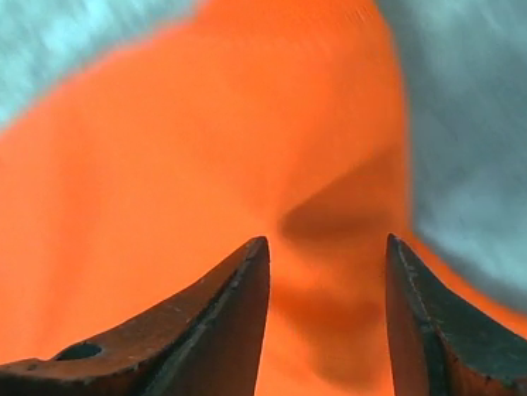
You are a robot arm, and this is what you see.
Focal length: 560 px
Input: Relative to the hand, does the cloth seen at (235,126) fall on the left or right?
a: left b: right
Output: a
